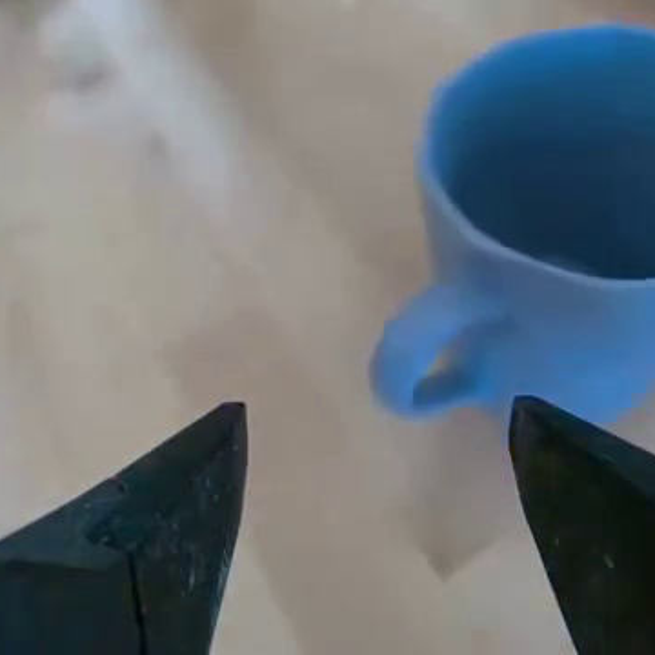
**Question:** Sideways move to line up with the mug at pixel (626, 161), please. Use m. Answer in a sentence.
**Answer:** Centering the tool tip on the mug calls for a sideways translation of 0.080 m right.

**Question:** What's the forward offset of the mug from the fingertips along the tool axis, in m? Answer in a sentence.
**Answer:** Counting only the direction the gripper points, the mug is ahead of the jaw tips by 0.088 m.

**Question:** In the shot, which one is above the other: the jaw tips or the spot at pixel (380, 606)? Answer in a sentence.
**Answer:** The jaw tips appear above the spot at pixel (380, 606) in the shot.

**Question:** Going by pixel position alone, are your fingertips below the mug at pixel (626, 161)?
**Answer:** Yes.

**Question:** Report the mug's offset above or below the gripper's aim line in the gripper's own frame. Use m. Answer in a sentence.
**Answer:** The gripper's vertical error to the mug, expressed in its own frame, is 0.041 m up.

